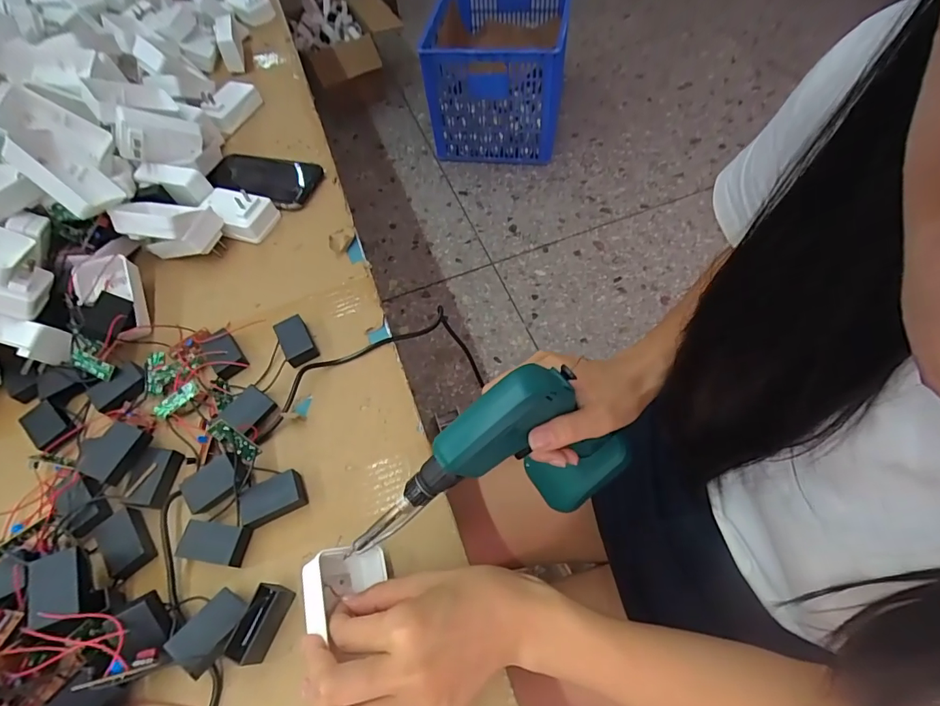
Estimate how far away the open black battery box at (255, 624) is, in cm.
32.6
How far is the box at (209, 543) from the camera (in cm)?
36.2
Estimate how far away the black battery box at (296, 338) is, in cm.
45.9
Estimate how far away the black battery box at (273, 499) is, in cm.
37.8
